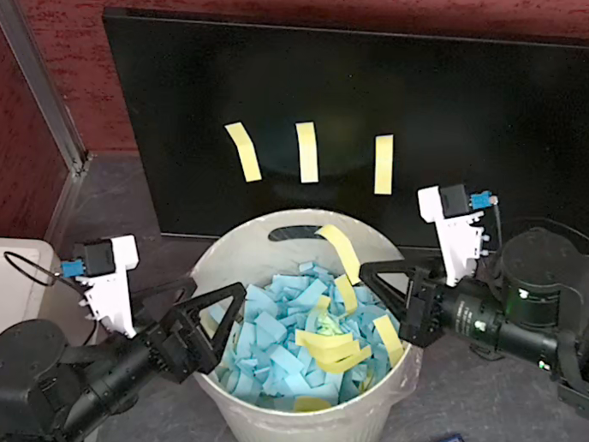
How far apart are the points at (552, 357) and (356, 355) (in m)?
0.26
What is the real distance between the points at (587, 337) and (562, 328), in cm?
1.9
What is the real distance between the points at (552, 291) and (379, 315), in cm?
32.0
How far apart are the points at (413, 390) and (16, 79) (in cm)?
86.5
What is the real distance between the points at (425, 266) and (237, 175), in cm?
27.3
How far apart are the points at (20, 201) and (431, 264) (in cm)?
81.9
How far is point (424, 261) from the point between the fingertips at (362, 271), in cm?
7.9
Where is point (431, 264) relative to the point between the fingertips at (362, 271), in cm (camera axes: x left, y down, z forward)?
-6.2, -1.2, -5.6
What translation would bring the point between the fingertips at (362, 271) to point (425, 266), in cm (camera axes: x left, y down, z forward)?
-5.6, -1.0, -6.3
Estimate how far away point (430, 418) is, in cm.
90.1
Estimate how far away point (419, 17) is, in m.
1.02
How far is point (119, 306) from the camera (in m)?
0.55
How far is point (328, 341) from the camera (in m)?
0.73
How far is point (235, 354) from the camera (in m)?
0.75
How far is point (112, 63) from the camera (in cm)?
62.8
